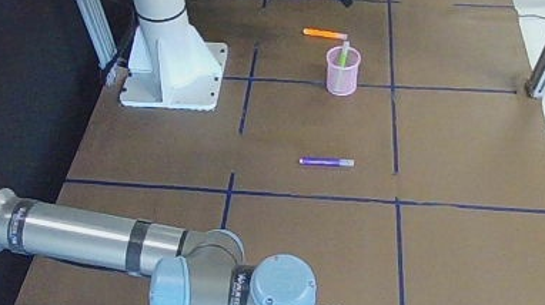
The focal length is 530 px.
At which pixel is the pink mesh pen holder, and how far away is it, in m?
(341, 71), 1.408 m
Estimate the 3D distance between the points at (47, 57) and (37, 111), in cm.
14.2
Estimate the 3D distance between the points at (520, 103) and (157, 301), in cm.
118.1
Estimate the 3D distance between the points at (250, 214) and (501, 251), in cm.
56.8
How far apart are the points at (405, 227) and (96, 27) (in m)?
0.923
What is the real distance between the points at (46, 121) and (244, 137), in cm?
51.3
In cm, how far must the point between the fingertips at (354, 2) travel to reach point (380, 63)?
28.2
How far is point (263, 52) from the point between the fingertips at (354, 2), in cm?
37.1
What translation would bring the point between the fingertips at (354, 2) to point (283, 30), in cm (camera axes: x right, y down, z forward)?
-18.2, -4.9, 34.2
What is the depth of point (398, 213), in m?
1.219
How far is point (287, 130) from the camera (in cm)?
136.7
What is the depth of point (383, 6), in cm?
168.5
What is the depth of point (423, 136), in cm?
135.6
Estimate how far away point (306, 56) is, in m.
1.540
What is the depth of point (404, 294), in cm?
109.9
